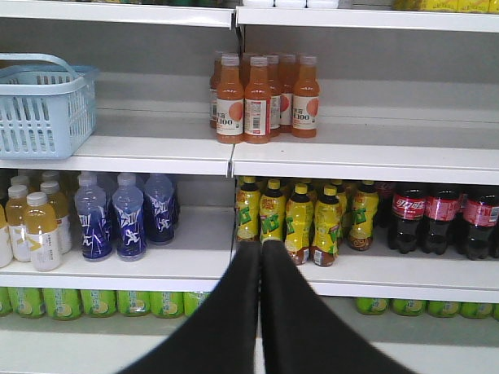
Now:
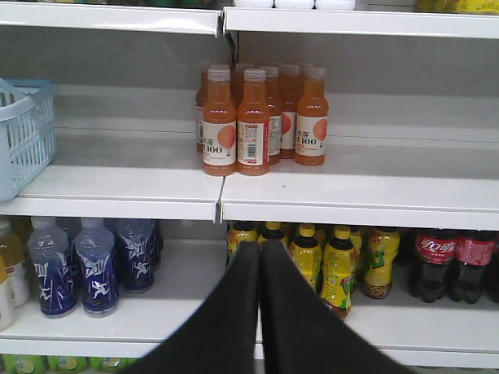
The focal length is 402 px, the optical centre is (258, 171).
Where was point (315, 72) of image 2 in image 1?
[308, 59]
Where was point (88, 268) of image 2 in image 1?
[123, 219]
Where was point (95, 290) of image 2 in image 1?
[128, 238]
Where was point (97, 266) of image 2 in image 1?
[130, 217]
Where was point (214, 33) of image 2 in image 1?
[228, 26]
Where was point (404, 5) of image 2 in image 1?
[382, 4]
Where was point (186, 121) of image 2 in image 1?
[201, 103]
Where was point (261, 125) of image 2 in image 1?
[264, 101]
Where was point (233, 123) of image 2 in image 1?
[241, 100]
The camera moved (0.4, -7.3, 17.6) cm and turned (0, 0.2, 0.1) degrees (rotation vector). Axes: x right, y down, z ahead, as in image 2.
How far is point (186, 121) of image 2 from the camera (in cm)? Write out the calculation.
In image 1: (201, 103)
Lens distortion: small
With the camera's turn undone = (201, 103) rotated by (0, -0.2, -0.1) degrees = (199, 103)
Shift in y = 103 - 121 = -18 px
Pixels from centre = 103 - 171 = -68 px
Depth = (focal length * move down - pixels from centre * move ahead) / shift = (402 * (-7.3) - (-68) * 17.6) / (-18) = (-2934.6 - (-1196.8)) / (-18) = -1737.8 / (-18) = 96.5 cm
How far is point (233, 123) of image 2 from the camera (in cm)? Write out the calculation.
In image 1: (241, 100)
Lens distortion: small
With the camera's turn undone = (241, 100) rotated by (0, -0.2, -0.1) degrees = (239, 100)
Shift in y = 100 - 123 = -23 px
Pixels from centre = 100 - 171 = -71 px
Depth = (focal length * move down - pixels from centre * move ahead) / shift = (402 * (-7.3) - (-71) * 17.6) / (-23) = (-2934.6 - (-1249.6)) / (-23) = -1685 / (-23) = 73.3 cm
